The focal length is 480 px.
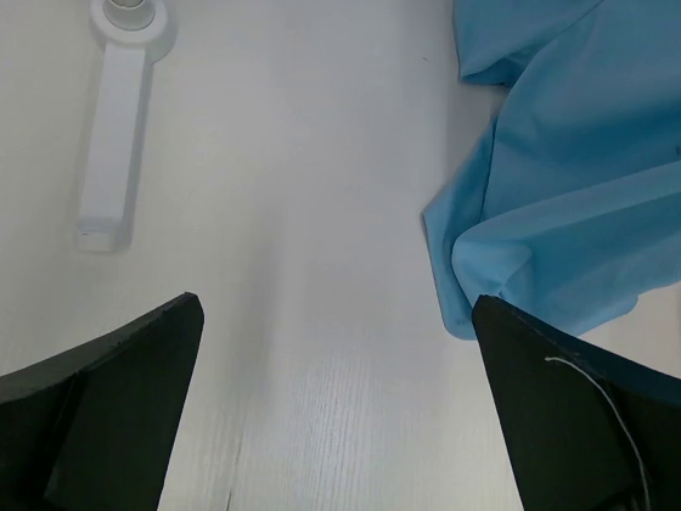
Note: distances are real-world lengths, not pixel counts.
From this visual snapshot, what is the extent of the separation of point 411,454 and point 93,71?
38.0 cm

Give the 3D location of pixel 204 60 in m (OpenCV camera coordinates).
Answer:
(-0.112, -0.161, 0.388)

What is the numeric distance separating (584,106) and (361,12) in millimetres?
228

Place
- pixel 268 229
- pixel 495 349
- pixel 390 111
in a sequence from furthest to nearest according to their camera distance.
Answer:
pixel 390 111, pixel 268 229, pixel 495 349

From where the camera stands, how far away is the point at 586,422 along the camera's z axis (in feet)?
0.27

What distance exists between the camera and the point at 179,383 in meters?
0.13

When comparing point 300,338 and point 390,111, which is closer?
point 300,338

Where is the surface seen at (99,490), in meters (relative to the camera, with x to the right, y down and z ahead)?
(-0.045, 0.044, 0.088)

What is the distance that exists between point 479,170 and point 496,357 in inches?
12.36

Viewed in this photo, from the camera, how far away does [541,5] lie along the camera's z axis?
34.3 centimetres

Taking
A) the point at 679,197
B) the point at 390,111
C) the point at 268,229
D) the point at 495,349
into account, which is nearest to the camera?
the point at 495,349

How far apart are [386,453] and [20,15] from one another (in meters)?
0.43

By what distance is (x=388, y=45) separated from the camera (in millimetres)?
432

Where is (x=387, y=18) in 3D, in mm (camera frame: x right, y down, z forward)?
(44, -222, 438)

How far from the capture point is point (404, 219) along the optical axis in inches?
15.61

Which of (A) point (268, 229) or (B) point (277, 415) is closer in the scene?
(B) point (277, 415)

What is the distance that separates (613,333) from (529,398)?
1.216 feet

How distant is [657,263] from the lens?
27.4 cm

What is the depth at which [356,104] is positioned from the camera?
0.41 meters

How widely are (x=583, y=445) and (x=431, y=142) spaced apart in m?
0.36

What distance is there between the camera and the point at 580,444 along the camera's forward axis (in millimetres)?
85

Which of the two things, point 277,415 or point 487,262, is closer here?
point 277,415

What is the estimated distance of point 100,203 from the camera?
1.073ft
